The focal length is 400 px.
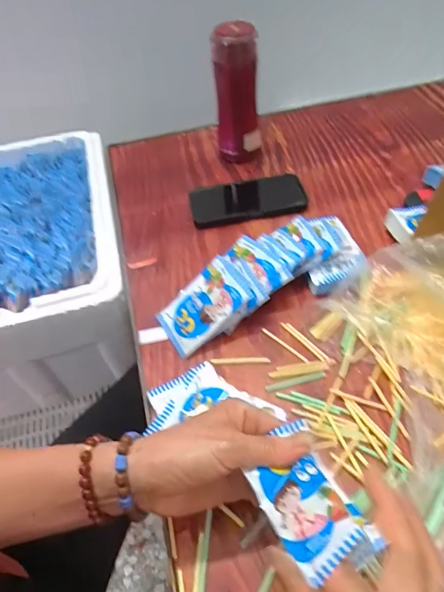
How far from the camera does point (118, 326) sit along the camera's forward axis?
53.6cm

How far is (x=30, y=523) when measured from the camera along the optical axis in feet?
0.898

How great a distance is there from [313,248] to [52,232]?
0.392m

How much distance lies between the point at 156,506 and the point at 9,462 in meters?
0.112

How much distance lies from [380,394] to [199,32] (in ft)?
1.651

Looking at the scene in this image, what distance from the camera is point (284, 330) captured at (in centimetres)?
44.5

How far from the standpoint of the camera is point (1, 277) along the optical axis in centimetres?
56.9

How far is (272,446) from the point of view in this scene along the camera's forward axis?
0.267m

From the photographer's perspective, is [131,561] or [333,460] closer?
[333,460]

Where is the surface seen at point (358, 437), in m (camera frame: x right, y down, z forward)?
(0.124, 0.128, 0.362)

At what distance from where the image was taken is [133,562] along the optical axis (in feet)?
2.791

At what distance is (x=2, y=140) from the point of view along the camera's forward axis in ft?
1.260

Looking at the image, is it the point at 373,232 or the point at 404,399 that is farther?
the point at 373,232

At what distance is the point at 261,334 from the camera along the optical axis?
44.5cm

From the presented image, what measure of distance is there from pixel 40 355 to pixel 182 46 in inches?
17.89

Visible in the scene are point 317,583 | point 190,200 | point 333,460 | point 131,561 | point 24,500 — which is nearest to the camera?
point 317,583

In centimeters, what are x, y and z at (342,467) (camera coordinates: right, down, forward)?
(10.5, 15.0, 34.8)

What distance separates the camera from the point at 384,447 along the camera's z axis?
13.95 inches

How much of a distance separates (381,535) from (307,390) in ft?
0.605

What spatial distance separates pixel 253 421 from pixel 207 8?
1.650 feet

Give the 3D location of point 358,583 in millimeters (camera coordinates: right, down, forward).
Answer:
(69, 145, 201)

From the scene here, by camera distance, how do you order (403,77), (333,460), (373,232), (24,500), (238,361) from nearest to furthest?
(24,500)
(333,460)
(238,361)
(373,232)
(403,77)

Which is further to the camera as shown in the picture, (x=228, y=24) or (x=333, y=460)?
(x=228, y=24)
